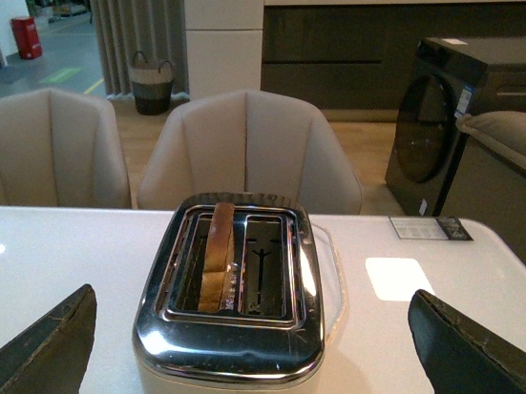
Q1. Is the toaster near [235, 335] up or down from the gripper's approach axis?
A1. down

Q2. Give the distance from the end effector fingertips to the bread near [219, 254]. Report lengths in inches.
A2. 9.1 in

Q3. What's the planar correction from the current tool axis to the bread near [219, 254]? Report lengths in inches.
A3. left by 0.4 in and down by 4.9 in

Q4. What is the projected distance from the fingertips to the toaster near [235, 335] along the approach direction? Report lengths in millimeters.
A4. 130 mm

